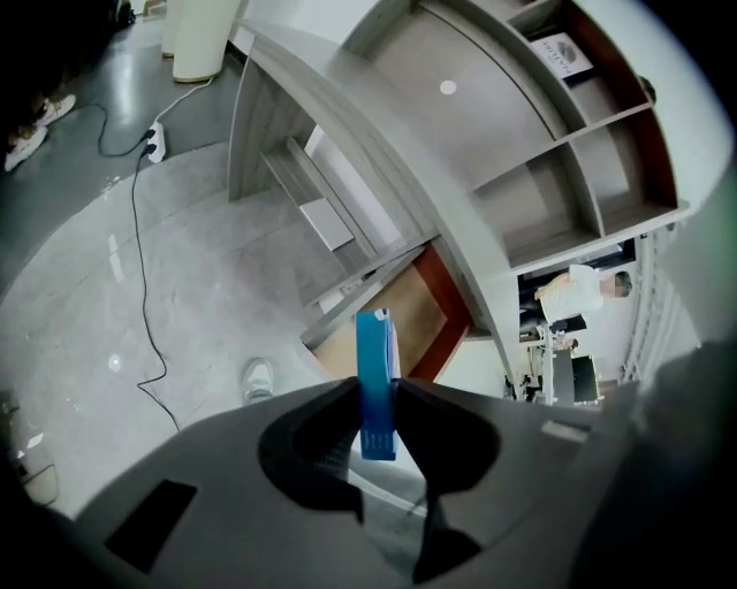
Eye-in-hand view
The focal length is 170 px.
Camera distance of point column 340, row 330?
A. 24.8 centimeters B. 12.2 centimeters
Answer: A. 24.8 centimeters
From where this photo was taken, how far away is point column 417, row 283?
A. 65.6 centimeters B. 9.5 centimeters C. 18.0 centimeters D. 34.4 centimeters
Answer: D. 34.4 centimeters
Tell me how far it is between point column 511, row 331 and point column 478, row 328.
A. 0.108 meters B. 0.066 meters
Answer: B. 0.066 meters
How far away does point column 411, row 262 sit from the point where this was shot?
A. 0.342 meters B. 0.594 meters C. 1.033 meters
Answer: A. 0.342 meters
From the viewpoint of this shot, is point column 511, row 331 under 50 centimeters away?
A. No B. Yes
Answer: B. Yes
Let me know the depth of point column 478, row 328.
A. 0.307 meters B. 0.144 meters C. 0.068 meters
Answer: A. 0.307 meters
